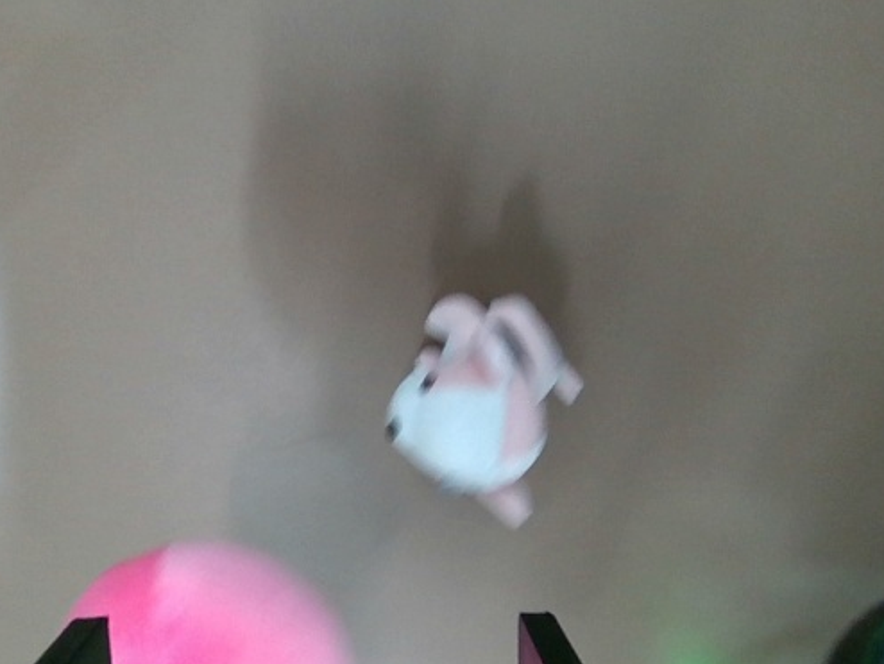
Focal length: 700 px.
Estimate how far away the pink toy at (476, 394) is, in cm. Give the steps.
Real size ≈ 10.7 cm
Edge pixels: (415, 368), (546, 425)
Size in pixels = sqrt((546 - 415)^2 + (425 - 368)^2) = 143 px
Distance = focal length * real size / size in pixels = 700 * 10.7 / 143 = 52.4 cm
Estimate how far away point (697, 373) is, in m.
0.630
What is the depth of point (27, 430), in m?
0.691
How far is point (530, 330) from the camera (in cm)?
57.7
